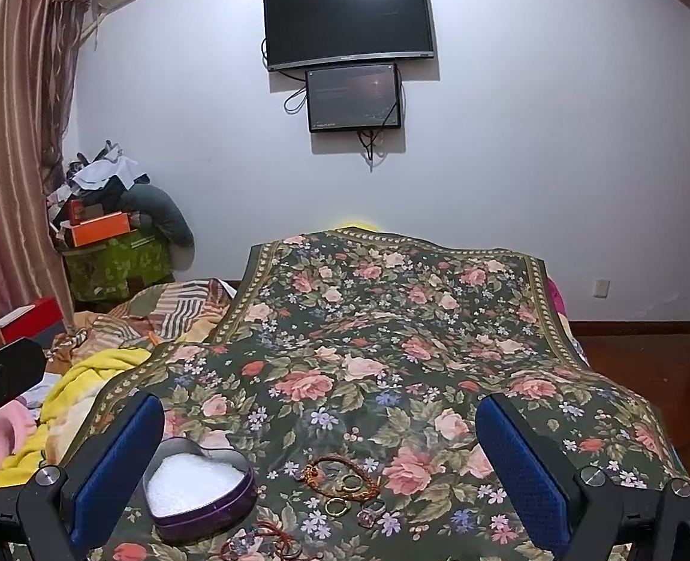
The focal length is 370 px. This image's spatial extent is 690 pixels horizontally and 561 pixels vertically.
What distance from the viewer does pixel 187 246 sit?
1.854m

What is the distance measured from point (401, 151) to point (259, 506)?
1515 millimetres

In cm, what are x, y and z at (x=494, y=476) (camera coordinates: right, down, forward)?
(12.1, 15.2, 24.7)

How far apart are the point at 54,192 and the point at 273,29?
1.472 meters

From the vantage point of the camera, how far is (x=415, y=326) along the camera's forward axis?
0.630 meters

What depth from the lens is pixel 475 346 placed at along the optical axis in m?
0.667

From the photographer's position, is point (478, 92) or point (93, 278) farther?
point (93, 278)

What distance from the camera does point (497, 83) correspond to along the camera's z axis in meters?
1.352

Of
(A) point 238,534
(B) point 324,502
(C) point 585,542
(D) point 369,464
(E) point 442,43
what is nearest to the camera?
(C) point 585,542

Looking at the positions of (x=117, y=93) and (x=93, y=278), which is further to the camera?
(x=117, y=93)

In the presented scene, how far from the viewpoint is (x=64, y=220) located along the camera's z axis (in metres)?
1.458

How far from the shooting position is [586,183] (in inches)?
55.34

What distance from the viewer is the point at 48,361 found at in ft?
2.414

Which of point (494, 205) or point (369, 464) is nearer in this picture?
point (369, 464)

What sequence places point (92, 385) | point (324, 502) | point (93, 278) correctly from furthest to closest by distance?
1. point (93, 278)
2. point (92, 385)
3. point (324, 502)

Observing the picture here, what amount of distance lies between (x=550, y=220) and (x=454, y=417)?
4.882ft

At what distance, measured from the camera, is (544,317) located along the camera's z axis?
2.500 feet

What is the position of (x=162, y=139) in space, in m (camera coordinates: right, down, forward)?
(-0.948, -0.760, 1.693)

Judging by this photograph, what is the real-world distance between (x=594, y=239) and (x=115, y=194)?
226.8cm

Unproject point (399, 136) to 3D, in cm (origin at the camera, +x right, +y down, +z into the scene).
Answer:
(24.4, -62.6, 152.0)

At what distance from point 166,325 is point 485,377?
96.0 centimetres

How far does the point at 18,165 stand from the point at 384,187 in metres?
1.863

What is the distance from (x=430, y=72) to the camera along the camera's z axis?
1397mm
